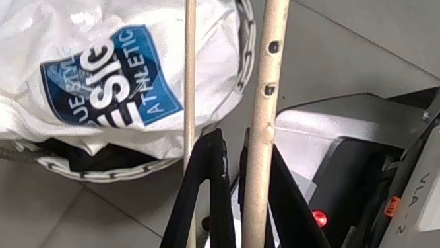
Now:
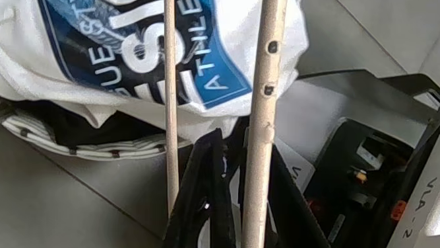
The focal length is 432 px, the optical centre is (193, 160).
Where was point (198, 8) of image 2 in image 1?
[142, 61]
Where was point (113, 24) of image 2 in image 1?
[87, 82]
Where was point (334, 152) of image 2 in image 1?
[335, 167]
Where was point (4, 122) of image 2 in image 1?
[38, 159]
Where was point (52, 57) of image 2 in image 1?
[49, 108]
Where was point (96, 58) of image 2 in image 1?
[73, 104]
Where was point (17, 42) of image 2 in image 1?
[31, 104]
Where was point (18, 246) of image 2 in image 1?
out of view
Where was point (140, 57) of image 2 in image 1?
[100, 99]
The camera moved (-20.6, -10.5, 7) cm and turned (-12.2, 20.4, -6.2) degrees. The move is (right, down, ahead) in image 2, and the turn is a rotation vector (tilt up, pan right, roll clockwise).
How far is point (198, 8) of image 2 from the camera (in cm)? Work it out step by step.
Same point in image 1: (142, 61)
Lens distortion: small
With the camera's turn undone = (142, 61) rotated by (12.2, -20.4, 6.2) degrees = (-21, -77)
Parallax in x = -21 - 198 = -219 px
Pixels from centre = -21 - 193 = -214 px
Depth = (focal length * move right - pixels from centre * move ahead) / parallax = (432 * (-20.6) - (-214) * 7) / (-219) = (-8899.2 - (-1498)) / (-219) = -7401.2 / (-219) = 33.8 cm
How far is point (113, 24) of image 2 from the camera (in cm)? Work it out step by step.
Same point in image 1: (87, 82)
Lens distortion: small
With the camera's turn undone = (87, 82) rotated by (12.2, -20.4, 6.2) degrees = (-99, -67)
Parallax in x = -99 - 113 = -212 px
Pixels from centre = -99 - 193 = -292 px
Depth = (focal length * move right - pixels from centre * move ahead) / parallax = (432 * (-20.6) - (-292) * 7) / (-212) = (-8899.2 - (-2044)) / (-212) = -6855.2 / (-212) = 32.3 cm
